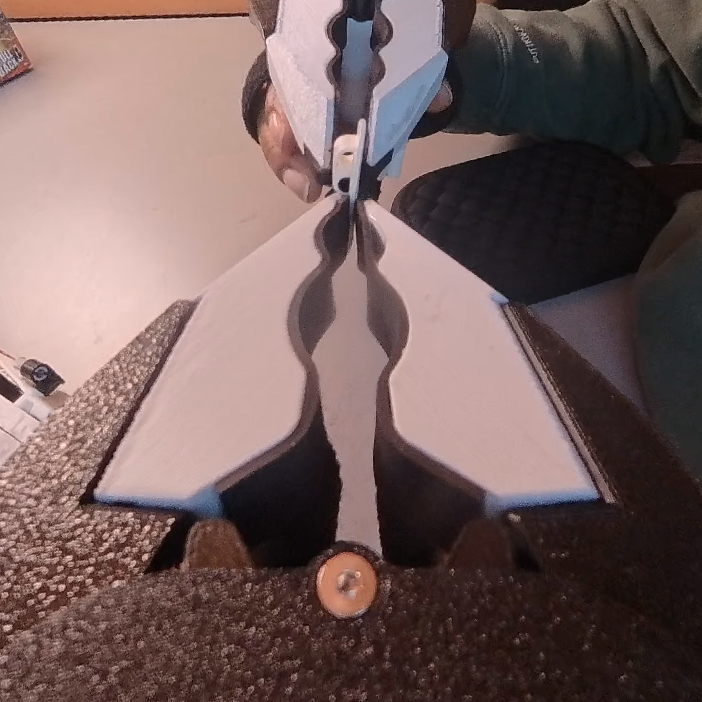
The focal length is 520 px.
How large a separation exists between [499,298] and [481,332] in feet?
0.035

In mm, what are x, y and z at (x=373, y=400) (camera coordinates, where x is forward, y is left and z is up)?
(286, -12, -23)

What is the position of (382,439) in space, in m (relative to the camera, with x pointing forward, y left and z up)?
(0.081, -0.005, -0.012)

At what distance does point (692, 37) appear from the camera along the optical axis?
0.287 meters

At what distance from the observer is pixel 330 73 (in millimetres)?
157

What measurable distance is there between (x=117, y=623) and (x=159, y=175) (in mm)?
413

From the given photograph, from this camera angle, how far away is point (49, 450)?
74mm

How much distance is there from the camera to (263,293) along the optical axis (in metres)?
0.099

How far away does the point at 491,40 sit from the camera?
0.303m

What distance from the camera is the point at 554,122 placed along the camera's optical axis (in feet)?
1.138

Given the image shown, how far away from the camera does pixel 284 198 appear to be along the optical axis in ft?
1.251

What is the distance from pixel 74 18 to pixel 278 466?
0.759 meters

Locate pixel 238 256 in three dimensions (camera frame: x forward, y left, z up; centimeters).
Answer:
(35.1, 7.7, 6.7)

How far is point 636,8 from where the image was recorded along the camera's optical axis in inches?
12.59

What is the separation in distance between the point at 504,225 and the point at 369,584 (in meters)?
0.303

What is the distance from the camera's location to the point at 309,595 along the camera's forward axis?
0.057m
